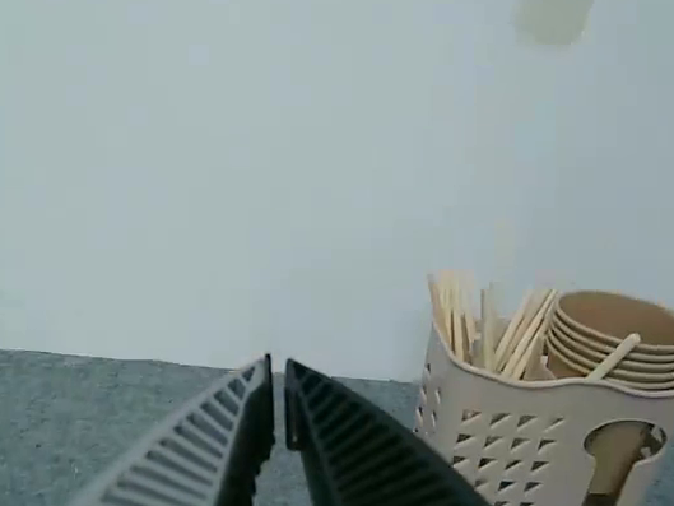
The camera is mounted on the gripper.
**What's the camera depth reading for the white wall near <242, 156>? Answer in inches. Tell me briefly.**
Along the camera's viewing axis, the white wall near <242, 156> is 19.5in out.

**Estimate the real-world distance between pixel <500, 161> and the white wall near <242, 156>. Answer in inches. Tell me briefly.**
Straight-line distance, pixel <500, 161> to the white wall near <242, 156>: 8.9in.

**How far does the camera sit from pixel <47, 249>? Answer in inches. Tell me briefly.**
Pixel <47, 249> is at a depth of 20.4in.

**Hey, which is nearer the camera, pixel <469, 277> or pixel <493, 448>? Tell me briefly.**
Depth-wise, of pixel <469, 277> and pixel <493, 448>, the nearer is pixel <493, 448>.

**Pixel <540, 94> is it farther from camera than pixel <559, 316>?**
yep

